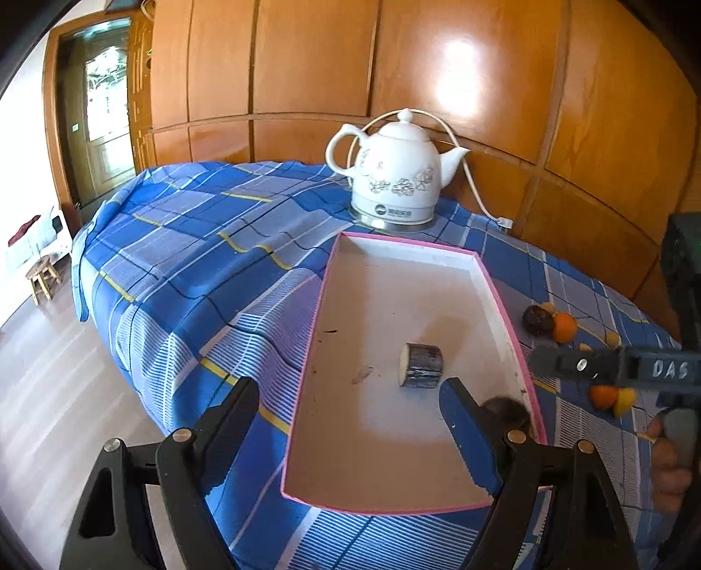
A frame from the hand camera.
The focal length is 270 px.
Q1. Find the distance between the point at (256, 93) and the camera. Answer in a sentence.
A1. The point at (256, 93) lies at roughly 562 millimetres from the camera.

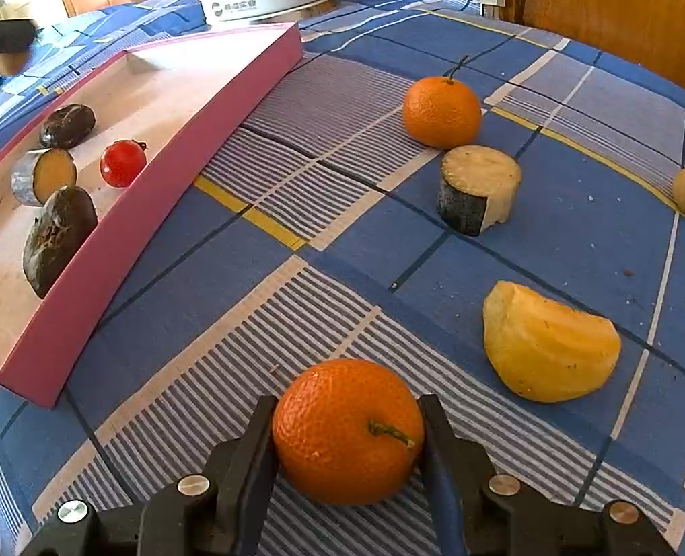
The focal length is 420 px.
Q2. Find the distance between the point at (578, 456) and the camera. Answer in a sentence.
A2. The point at (578, 456) lies at roughly 107 millimetres from the camera.

